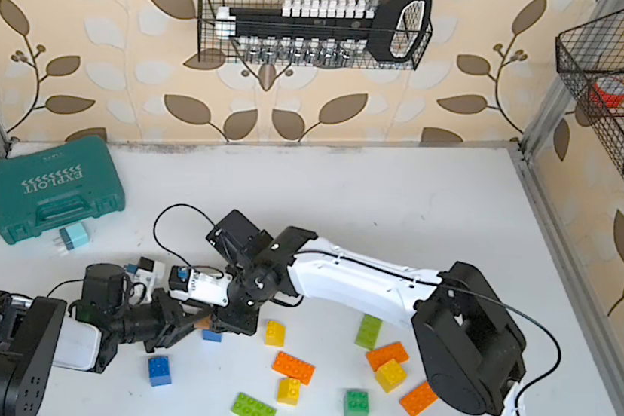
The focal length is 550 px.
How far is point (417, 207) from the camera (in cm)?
112.2
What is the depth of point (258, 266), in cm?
70.3
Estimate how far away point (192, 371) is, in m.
0.914
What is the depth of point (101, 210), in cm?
108.8
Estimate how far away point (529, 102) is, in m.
1.173
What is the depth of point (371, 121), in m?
1.212
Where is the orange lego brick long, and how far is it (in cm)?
(286, 363), 90.7 cm
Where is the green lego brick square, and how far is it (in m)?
(357, 401), 0.840 m
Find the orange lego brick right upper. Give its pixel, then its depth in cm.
(382, 356), 91.2 cm
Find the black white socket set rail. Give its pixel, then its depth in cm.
(393, 25), 84.8 cm
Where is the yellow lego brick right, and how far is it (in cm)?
(393, 375), 86.4 cm
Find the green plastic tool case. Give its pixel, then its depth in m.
(41, 192), 1.087 m
